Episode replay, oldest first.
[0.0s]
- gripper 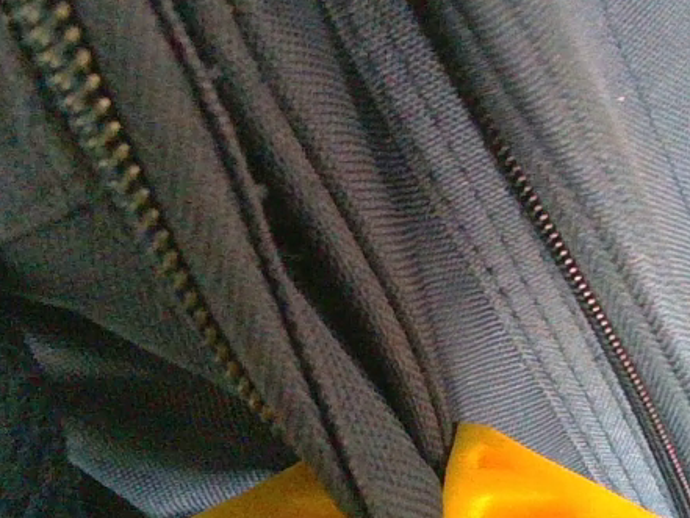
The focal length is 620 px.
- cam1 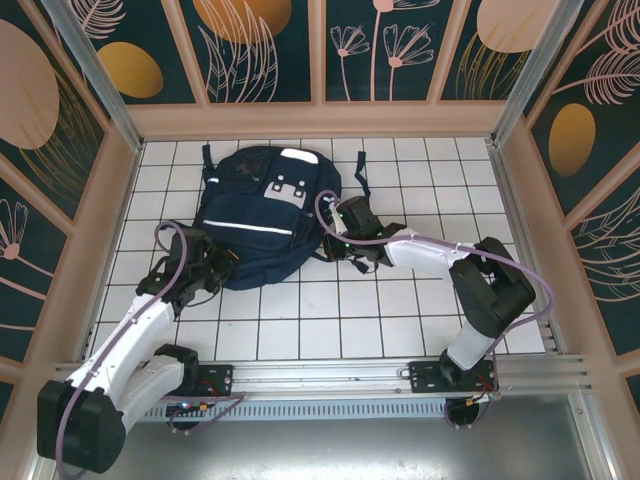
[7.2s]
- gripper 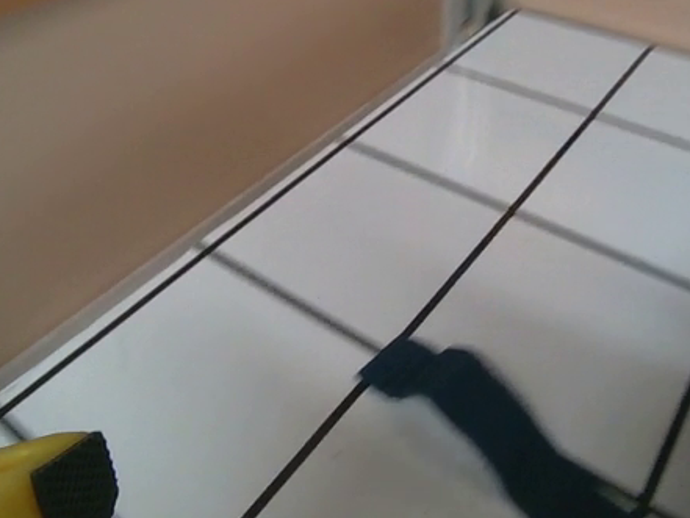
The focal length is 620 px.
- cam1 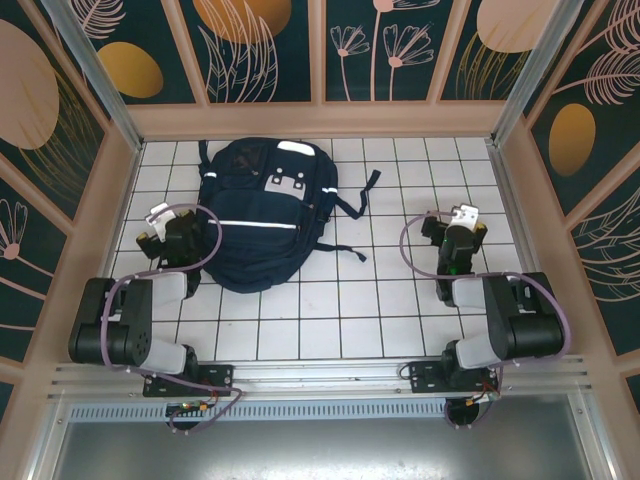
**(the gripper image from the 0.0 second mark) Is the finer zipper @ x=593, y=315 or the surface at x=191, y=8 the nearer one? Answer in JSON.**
{"answer": "surface at x=191, y=8"}

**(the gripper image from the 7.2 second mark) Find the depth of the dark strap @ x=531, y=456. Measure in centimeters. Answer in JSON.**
{"answer_cm": 19.9}

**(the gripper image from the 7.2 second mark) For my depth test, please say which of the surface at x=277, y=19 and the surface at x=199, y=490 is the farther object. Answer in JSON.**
{"answer": "surface at x=277, y=19"}

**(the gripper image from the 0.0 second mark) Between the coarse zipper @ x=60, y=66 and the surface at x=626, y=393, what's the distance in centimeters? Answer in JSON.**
{"answer_cm": 9.7}

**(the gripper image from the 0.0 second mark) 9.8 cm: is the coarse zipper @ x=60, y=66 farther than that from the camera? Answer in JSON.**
{"answer": false}

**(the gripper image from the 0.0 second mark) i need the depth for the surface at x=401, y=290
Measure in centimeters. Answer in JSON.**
{"answer_cm": 8.0}

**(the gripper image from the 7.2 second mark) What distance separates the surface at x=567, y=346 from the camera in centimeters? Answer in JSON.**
{"answer_cm": 23.1}

